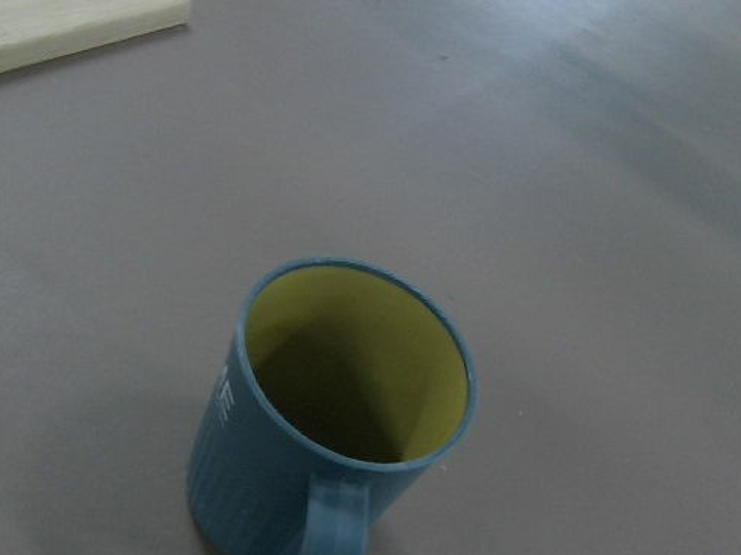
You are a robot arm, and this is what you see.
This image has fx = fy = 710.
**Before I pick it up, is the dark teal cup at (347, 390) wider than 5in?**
No.

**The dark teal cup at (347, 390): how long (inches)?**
4.6in.

